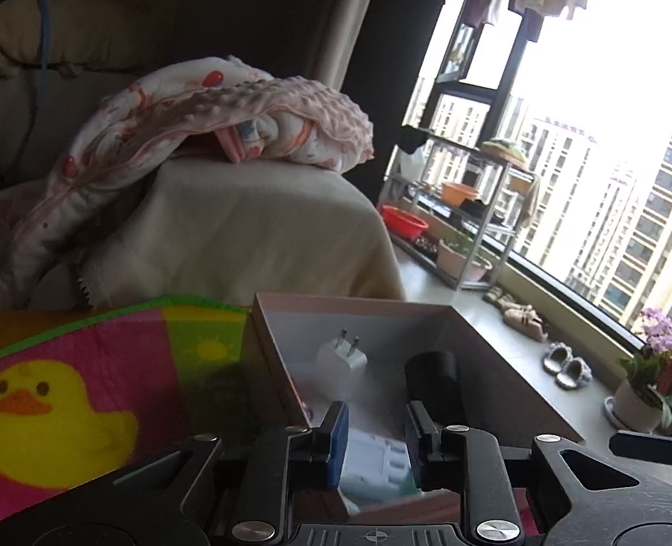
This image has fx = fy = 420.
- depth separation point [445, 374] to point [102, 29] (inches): 14.9
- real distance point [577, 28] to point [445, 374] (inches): 100.0
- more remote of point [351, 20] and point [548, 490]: point [351, 20]
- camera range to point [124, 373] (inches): 11.1
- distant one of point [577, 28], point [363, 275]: point [577, 28]
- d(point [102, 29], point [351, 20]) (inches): 21.9
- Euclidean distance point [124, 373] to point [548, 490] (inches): 11.8
